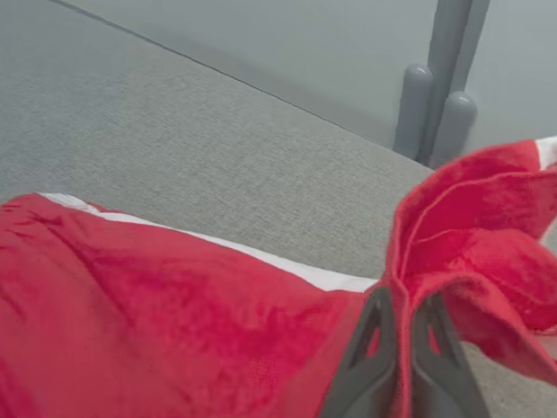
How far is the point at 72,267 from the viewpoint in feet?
0.816

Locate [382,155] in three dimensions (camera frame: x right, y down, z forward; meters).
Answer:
(0.073, -0.039, 0.315)

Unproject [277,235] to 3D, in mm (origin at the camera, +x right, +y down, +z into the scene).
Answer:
(-1, 16, 264)

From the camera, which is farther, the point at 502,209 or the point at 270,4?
the point at 270,4

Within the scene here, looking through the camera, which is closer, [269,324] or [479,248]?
[479,248]

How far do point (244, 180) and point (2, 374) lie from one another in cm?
15.6

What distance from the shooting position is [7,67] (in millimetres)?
392

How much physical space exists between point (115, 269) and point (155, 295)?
0.088 ft

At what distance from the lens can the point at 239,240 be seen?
0.863 feet

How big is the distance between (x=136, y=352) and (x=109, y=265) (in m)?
0.051

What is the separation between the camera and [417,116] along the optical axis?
23.38 inches

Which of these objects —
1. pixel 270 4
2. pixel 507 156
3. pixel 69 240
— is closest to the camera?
pixel 507 156

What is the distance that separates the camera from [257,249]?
0.258m

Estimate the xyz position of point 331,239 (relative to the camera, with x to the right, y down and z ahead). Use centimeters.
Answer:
(3.0, 1.8, 26.1)

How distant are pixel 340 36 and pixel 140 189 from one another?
414 millimetres

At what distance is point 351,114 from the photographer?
68.7cm

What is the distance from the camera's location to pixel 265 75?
0.759 m

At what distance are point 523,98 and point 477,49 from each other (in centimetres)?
7.7

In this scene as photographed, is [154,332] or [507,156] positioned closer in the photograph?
[507,156]

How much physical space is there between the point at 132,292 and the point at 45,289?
0.129 ft

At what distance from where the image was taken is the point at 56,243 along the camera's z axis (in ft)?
0.850

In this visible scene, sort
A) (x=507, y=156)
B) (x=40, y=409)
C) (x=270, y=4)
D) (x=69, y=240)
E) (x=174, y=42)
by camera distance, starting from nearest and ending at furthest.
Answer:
(x=507, y=156) < (x=40, y=409) < (x=69, y=240) < (x=270, y=4) < (x=174, y=42)

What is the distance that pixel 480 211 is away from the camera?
4.49 inches
